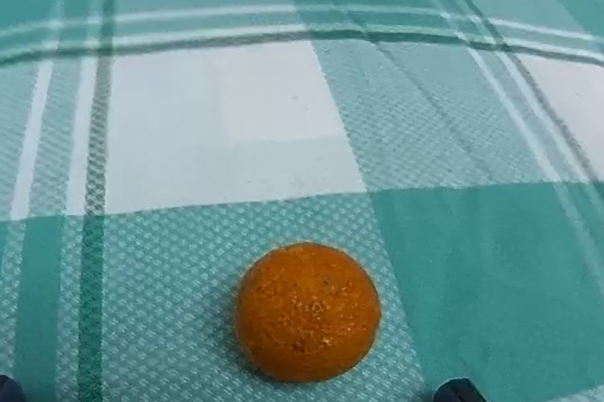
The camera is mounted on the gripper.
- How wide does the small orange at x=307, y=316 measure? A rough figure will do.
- The width across the small orange at x=307, y=316 works out to 3 centimetres.
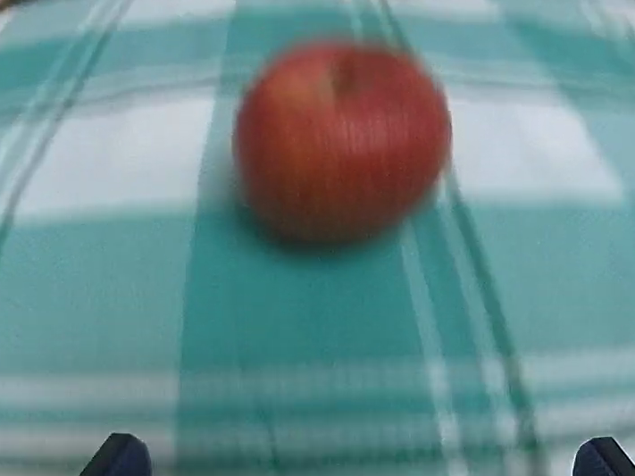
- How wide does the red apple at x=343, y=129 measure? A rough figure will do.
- The width across the red apple at x=343, y=129 works out to 6 centimetres.
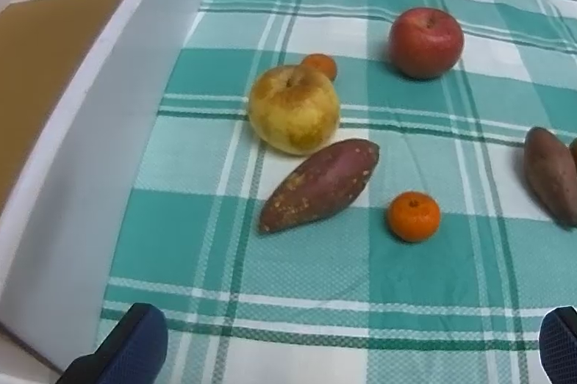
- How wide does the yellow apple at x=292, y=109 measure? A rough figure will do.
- The width across the yellow apple at x=292, y=109 works out to 6 centimetres.
